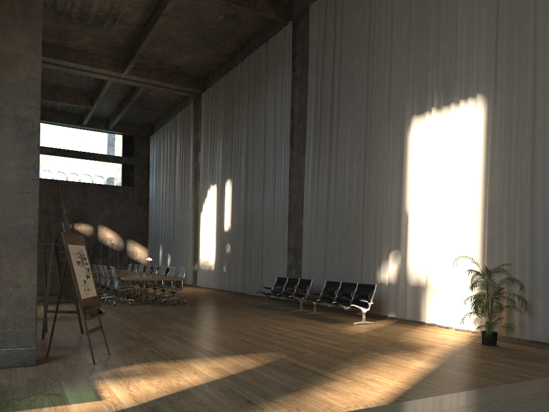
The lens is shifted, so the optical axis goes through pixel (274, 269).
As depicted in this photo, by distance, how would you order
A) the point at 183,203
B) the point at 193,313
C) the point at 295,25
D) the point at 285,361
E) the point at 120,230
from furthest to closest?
the point at 120,230 → the point at 183,203 → the point at 295,25 → the point at 193,313 → the point at 285,361

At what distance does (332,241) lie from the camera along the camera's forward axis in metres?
12.5

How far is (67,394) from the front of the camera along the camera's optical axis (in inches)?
169

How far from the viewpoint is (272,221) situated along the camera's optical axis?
15.3m

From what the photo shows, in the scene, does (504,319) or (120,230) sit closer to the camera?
(504,319)

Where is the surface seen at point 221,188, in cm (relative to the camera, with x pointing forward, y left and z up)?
(1892, 212, 326)

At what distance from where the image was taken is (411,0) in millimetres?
10193

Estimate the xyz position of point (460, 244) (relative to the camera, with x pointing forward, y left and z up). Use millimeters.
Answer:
(8983, -3552, 484)

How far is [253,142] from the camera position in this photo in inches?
656

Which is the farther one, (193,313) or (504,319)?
(193,313)

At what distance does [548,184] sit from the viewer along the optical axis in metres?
7.54

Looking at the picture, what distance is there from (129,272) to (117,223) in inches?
521

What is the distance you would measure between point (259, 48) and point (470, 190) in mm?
10484

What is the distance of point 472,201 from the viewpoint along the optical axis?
8819 millimetres

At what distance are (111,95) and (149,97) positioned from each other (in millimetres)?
1858

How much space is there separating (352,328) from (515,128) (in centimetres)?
455

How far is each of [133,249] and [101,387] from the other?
2565 centimetres

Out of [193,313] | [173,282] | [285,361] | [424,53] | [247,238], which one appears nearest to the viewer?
[285,361]

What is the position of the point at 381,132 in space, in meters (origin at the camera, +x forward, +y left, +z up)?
(10.91, -2.48, 3.17)

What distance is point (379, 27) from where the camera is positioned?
1105 cm

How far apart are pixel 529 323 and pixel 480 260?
1.43m

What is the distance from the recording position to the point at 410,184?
1006 centimetres

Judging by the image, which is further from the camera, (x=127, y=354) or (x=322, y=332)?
(x=322, y=332)
